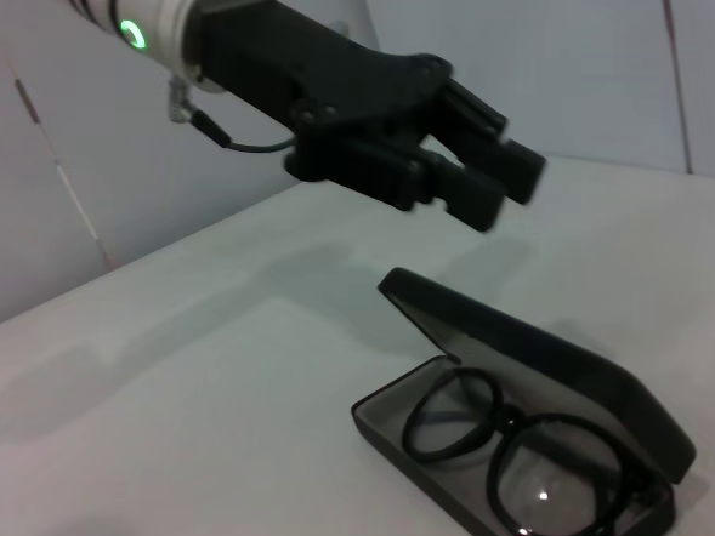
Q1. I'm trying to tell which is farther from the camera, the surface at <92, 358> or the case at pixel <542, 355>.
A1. The surface at <92, 358> sits farther back.

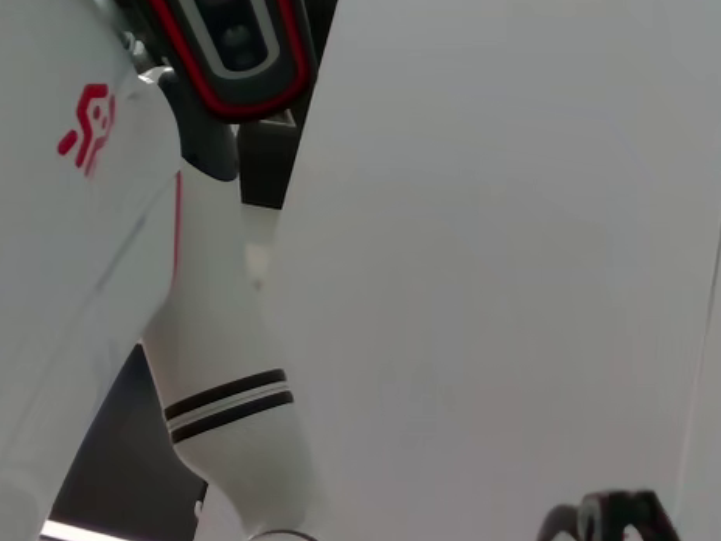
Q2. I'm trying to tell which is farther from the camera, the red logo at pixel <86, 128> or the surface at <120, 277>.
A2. The surface at <120, 277> sits farther back.

